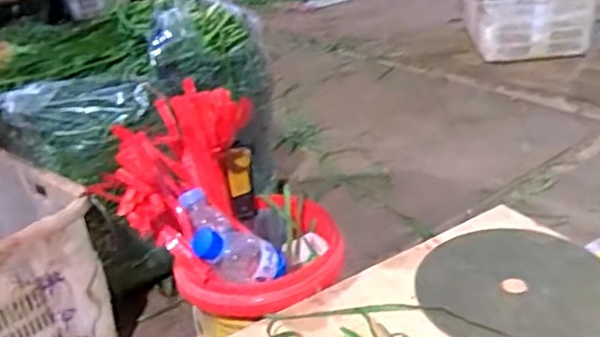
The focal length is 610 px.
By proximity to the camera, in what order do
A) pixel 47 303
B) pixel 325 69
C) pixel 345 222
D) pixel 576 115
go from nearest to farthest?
pixel 47 303 → pixel 345 222 → pixel 576 115 → pixel 325 69

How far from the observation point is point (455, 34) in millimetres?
2313

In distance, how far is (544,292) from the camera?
0.640 metres

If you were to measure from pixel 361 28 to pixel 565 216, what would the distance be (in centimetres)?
156.4

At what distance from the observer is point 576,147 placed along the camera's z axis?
1596 mm

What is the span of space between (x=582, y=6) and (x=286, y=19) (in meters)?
1.321

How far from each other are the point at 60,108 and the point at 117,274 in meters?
0.342

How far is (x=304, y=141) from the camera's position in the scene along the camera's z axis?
1803 mm

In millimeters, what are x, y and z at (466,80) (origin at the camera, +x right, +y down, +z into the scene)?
(542, -285, 1998)

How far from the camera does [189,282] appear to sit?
688 mm

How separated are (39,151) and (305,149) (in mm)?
810

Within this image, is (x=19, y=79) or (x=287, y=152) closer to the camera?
(x=19, y=79)

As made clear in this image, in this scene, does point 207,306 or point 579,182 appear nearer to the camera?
point 207,306

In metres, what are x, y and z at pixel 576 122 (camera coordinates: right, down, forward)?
(0.766, -0.127, 1.694)

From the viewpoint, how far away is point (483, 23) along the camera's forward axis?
2.105 m

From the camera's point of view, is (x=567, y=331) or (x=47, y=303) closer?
(x=567, y=331)

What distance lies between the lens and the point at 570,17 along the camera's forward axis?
6.455 ft

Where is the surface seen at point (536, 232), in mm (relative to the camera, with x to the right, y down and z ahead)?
(280, 76, 721)

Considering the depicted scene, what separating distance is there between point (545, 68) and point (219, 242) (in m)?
1.681

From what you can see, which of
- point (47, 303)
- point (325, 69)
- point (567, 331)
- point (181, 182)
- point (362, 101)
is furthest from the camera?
point (325, 69)

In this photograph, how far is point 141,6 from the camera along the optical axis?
49.55 inches

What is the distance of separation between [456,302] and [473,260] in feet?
0.246

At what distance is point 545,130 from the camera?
1663 millimetres
